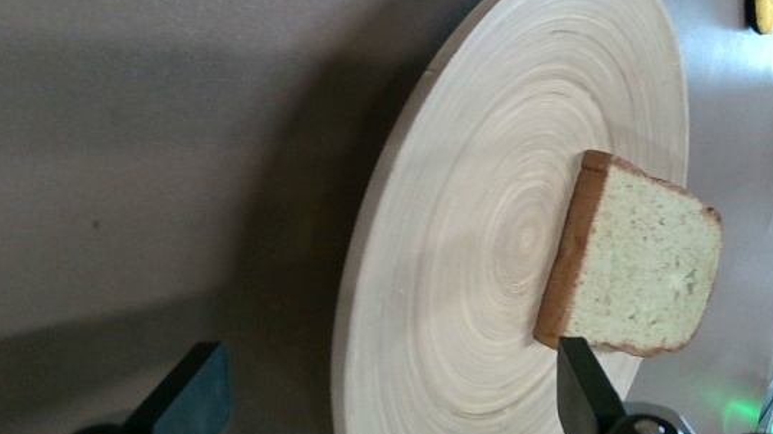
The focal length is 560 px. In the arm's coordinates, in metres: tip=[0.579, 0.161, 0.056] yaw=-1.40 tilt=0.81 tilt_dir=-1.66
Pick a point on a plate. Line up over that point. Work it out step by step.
Plate: at (467, 263)
Going straight down, the gripper lands at: (346, 319)
Offset right in the picture ≈ 0.093 m
Offset up in the picture ≈ -0.027 m (as if seen from straight overhead; perspective puts the point's pixel above the landing spot)
Picture right, in the arm's axes = (cos(yaw), sin(yaw)) = (cos(-1.40), sin(-1.40)) = (0.170, -0.985)
Picture up, in the arm's axes = (-sin(yaw), cos(yaw)) = (0.985, 0.170)
Move = offset right × picture right + offset up × picture up = 0.093 × (0.170, -0.985) + (-0.027) × (0.985, 0.170) = (-0.011, -0.096) m
Goal = tip + move = (0.579, 0.161) + (-0.011, -0.096) = (0.568, 0.065) m
Distance to move = √((-0.011)² + (-0.096)²) = 0.097 m
Lined up to begin with (within 0.02 m)? 0.097 ≥ 0.02, so no
